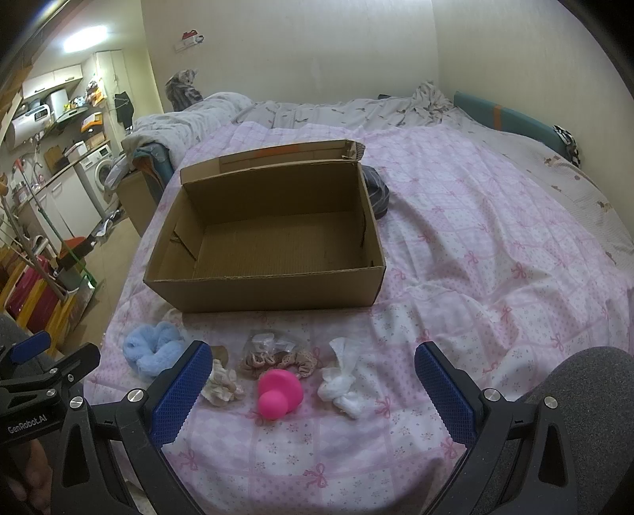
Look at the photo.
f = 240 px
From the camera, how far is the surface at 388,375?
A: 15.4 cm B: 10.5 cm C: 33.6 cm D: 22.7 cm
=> D
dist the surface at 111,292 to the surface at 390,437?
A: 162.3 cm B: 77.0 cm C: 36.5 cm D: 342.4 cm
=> A
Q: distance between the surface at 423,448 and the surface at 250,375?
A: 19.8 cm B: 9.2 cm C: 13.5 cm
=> A
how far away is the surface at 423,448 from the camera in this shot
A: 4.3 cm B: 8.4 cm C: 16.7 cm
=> C
